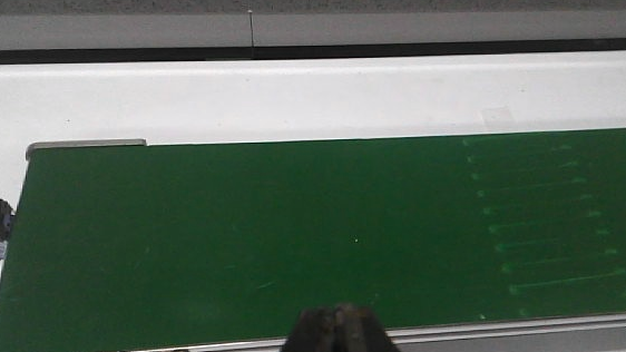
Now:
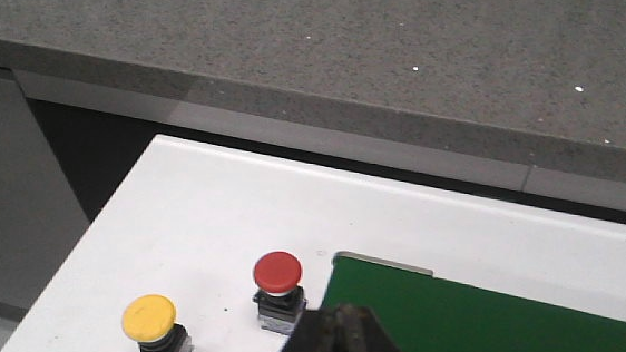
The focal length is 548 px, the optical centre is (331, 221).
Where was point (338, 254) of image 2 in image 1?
[31, 147]
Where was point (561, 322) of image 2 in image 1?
[288, 156]
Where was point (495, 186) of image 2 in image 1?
[225, 46]
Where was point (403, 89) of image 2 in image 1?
out of view
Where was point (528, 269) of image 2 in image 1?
[270, 121]
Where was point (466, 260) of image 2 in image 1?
[206, 128]
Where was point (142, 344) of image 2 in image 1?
out of view
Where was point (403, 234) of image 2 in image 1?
[133, 117]
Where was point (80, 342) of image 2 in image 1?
out of view
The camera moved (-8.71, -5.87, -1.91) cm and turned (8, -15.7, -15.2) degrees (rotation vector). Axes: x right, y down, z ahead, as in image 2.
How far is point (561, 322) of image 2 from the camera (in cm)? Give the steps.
In image 1: (288, 156)
Lens distortion: small
With the camera's turn undone = (288, 156) rotated by (-8, 15.7, 15.2) degrees = (447, 243)
Disparity in x = 447 − 561 = -114 px
Pixels from centre = 447 − 331 = 116 px
Depth = (focal length × move right − pixels from centre × move ahead) / disparity = (548 × (-8.71) − 116 × (-1.91)) / (-114) = (-4773.08 − (-221.56)) / (-114) = -4551.52 / (-114) = 39.9 cm
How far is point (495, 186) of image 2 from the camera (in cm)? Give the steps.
In image 1: (225, 46)
Lens distortion: small
With the camera's turn undone = (225, 46) rotated by (-8, 15.7, 15.2) degrees = (414, 126)
Disparity in x = 414 − 495 = -81 px
Pixels from centre = 414 − 331 = 83 px
Depth = (focal length × move right − pixels from centre × move ahead) / disparity = (548 × (-8.71) − 83 × (-1.91)) / (-81) = (-4773.08 − (-158.53)) / (-81) = -4614.55 / (-81) = 57.0 cm
